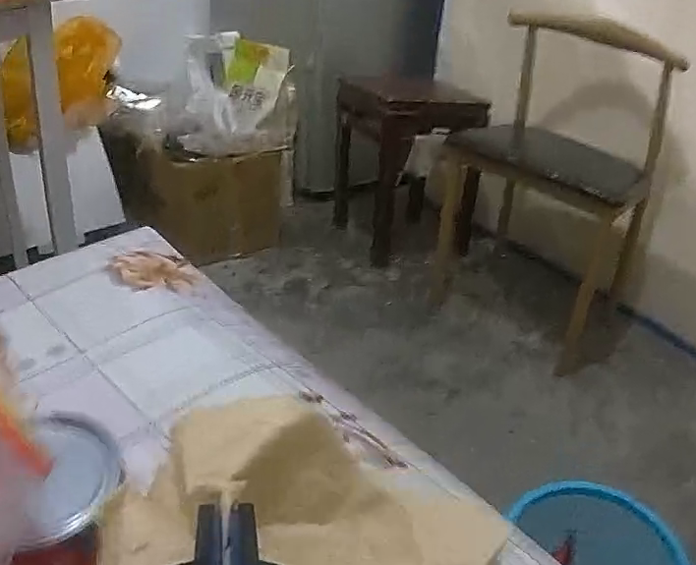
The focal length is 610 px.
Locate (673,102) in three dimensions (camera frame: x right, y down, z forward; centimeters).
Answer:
(82.8, -46.9, 131.1)

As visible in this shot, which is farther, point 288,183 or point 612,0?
point 288,183

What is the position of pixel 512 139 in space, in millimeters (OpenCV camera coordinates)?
(380, -330, 1318)

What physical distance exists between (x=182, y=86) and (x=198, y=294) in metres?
1.31

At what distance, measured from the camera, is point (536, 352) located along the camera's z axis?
52.22 inches

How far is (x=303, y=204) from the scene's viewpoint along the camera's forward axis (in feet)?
6.33

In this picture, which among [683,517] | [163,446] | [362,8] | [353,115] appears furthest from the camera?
[362,8]

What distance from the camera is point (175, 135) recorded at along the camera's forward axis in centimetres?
149.1

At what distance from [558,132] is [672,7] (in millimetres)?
507

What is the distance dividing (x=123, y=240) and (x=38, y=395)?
0.798ft

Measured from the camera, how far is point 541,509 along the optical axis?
672mm

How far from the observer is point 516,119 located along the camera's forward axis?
4.759 ft

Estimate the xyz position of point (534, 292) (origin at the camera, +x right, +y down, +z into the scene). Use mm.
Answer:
(502, 14, 1573)

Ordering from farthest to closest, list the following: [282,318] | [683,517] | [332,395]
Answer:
[282,318]
[683,517]
[332,395]

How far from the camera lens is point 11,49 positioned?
4.772ft

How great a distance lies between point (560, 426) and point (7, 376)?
110.6cm

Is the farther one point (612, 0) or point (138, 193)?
point (138, 193)

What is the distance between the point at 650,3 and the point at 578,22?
9.94 inches

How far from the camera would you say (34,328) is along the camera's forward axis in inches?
16.32

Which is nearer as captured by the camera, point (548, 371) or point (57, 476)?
point (57, 476)

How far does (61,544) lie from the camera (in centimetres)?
16.2

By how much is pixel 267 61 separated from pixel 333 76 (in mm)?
202

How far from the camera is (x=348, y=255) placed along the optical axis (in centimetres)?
164.1
